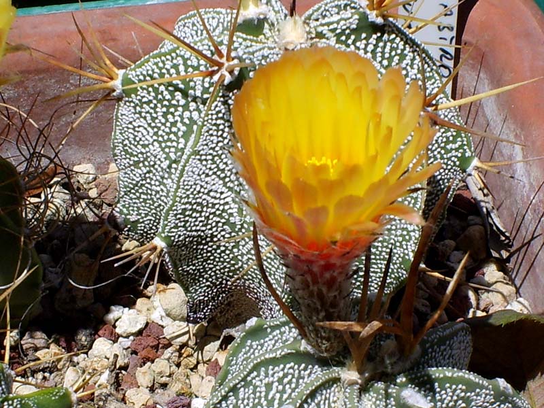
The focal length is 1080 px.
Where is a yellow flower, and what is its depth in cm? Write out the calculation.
Position in the image: (330, 149)
Opposite edges: (326, 47), (334, 251)
Span in the image = √((334 − 326)² + (251 − 47)²) = 204 px
Actual span ≈ 4.9 cm
Distance from the camera = focal length × actual span / span in the image = 1080 × 4.9 / 204 = 25.9 cm
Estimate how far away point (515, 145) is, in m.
0.407
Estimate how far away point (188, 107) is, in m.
0.345
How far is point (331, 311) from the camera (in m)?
0.294
